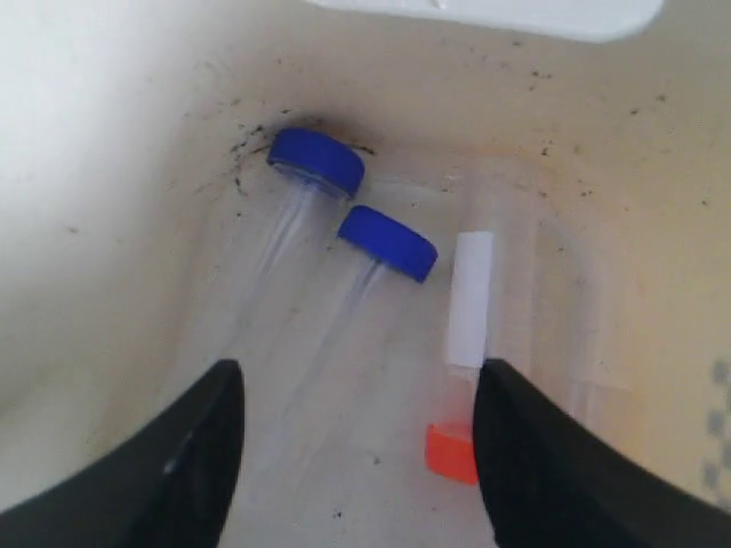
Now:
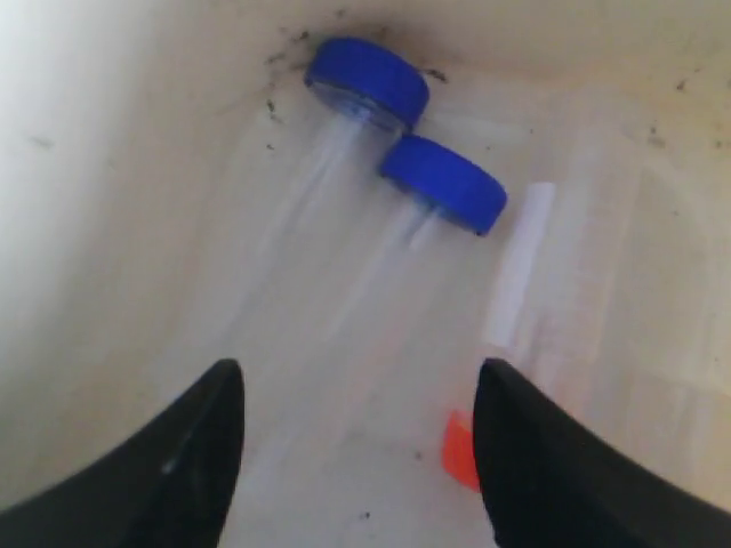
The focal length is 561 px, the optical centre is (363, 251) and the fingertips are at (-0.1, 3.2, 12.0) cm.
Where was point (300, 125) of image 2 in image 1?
[263, 196]
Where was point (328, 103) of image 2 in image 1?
[285, 178]
